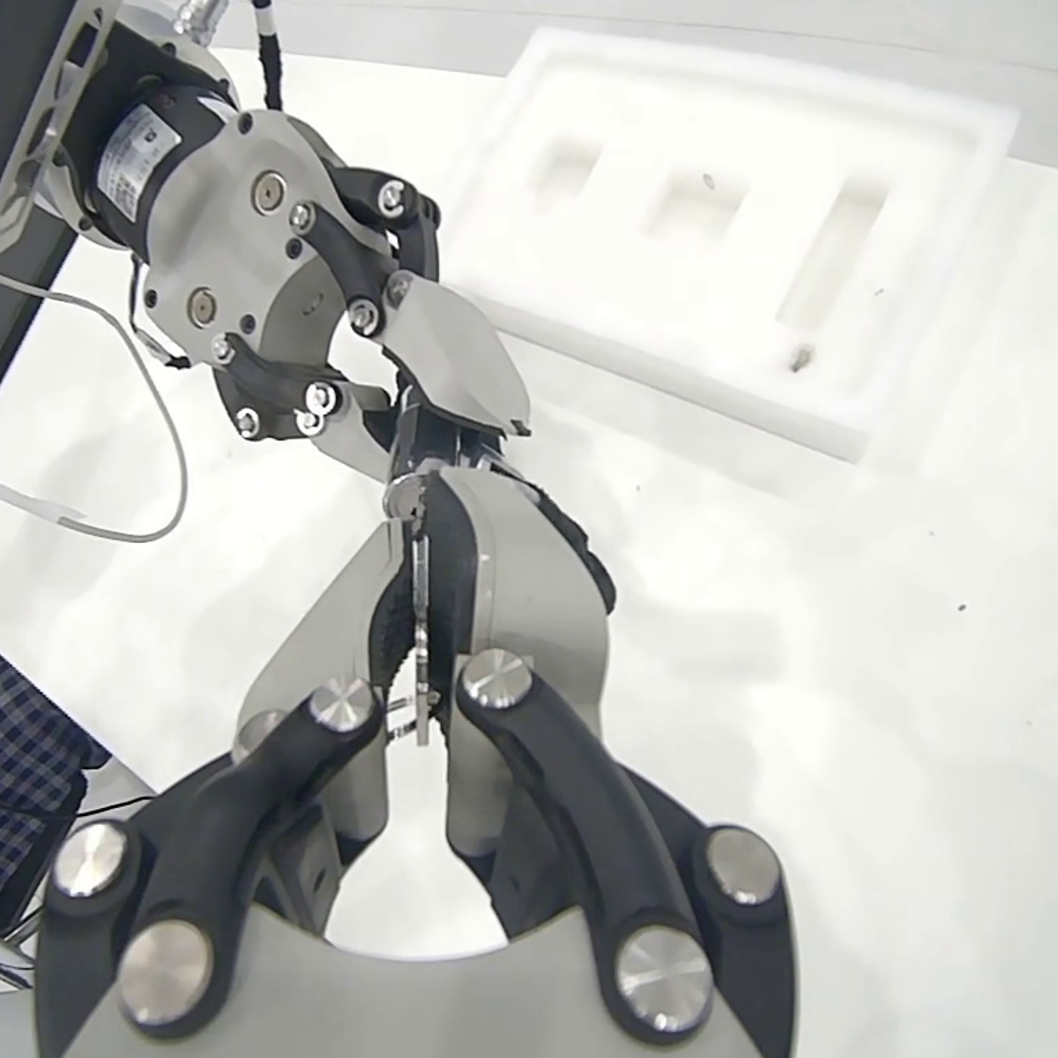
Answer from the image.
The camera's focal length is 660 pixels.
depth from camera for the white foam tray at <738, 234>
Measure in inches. 14.7in
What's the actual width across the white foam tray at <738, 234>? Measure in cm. 21.0cm
